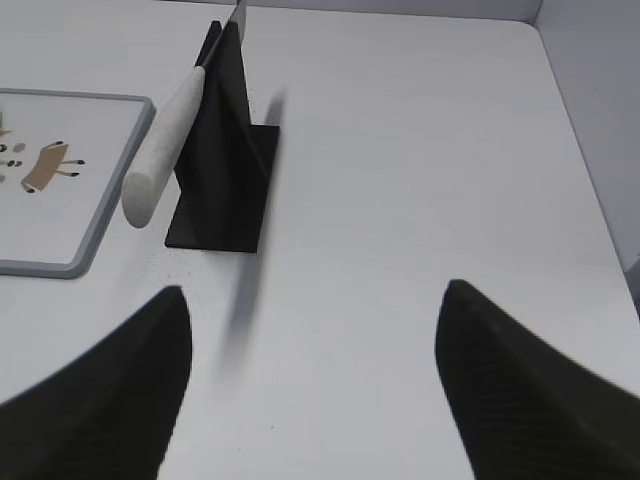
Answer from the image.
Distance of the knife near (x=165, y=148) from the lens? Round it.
It's roughly 28 cm from the lens.
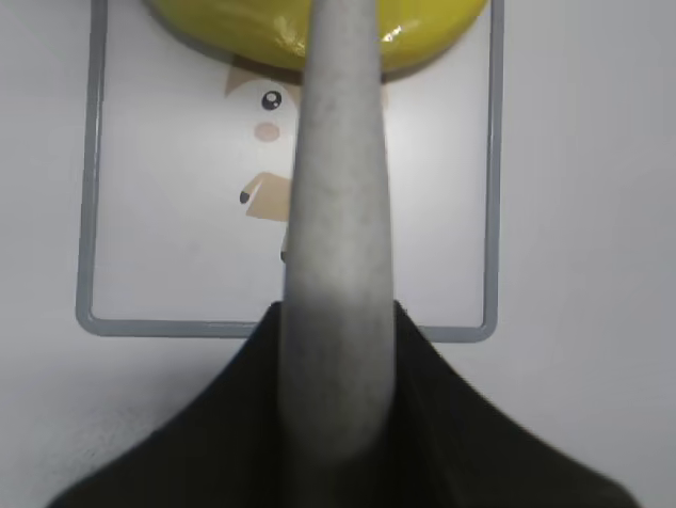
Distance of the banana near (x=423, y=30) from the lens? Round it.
It's roughly 26 cm from the lens.
